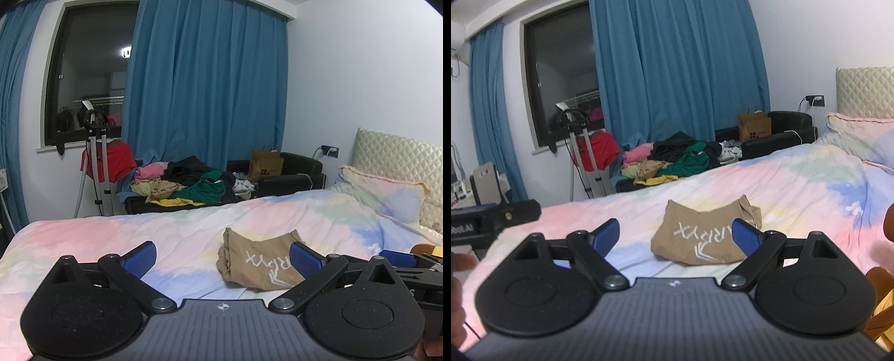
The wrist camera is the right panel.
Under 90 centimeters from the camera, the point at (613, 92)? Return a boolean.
False

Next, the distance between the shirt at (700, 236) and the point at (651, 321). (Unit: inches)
17.2 inches.

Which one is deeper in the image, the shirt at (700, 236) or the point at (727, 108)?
The point at (727, 108).

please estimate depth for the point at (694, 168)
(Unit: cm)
138.4 centimeters.

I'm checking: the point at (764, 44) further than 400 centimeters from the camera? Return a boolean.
False

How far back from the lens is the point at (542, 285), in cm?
4.8 centimeters.

